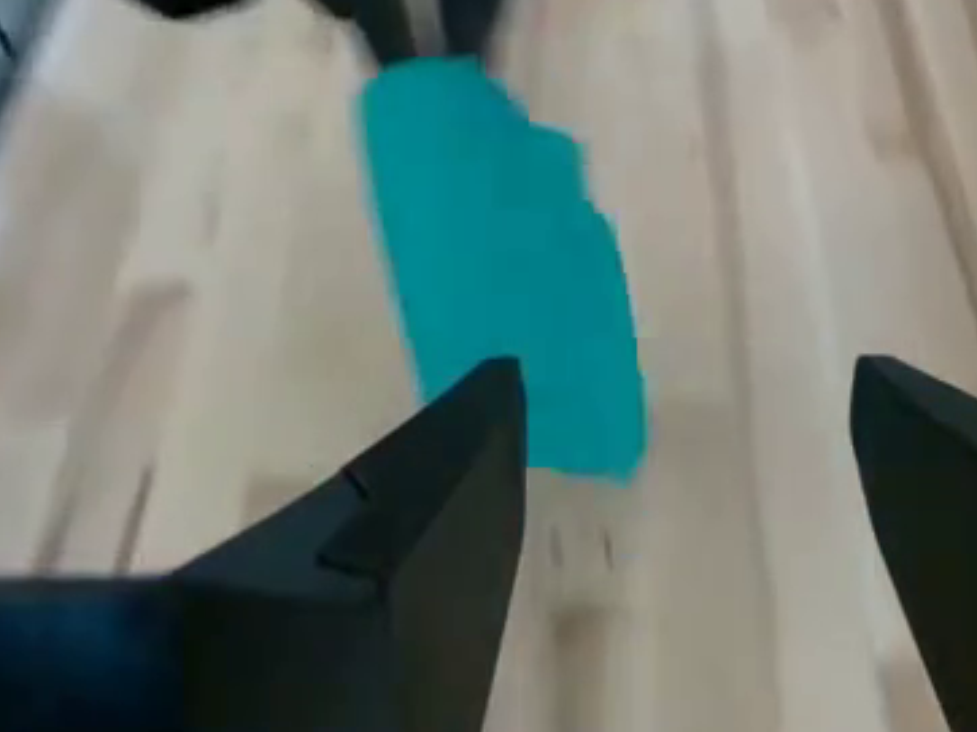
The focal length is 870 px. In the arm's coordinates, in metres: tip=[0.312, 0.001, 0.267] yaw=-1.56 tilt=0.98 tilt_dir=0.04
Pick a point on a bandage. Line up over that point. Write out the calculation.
Bandage: pixel (495, 276)
Where the gripper would land: (672, 718)
Gap right in the picture ≈ -0.048 m
Gap up in the picture ≈ 0.092 m
Picture right, in the arm's axes = (cos(yaw), sin(yaw)) = (cos(-1.56), sin(-1.56)) = (0.011, -1.000)
Picture up, in the arm's axes = (-sin(yaw), cos(yaw)) = (1.000, 0.011)
Move = gap right * picture right + gap up * picture up = -0.048 * (0.011, -1.000) + 0.092 * (1.000, 0.011) = (0.091, 0.049) m
Target = tip + move = (0.312, 0.001) + (0.091, 0.049) = (0.403, 0.050) m
Distance to move = sqrt(0.091^2 + 0.049^2) = 0.103 m
Lined up before moving (within 0.02 m)? 0.103 >= 0.02, so no
